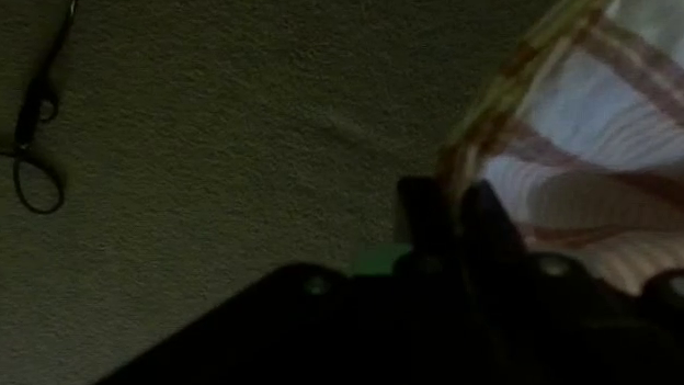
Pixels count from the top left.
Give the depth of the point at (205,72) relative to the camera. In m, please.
1.17

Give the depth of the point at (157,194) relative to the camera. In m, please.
1.29

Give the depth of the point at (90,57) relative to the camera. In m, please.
1.19

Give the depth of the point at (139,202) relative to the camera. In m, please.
1.31

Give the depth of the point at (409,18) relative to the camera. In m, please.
1.07

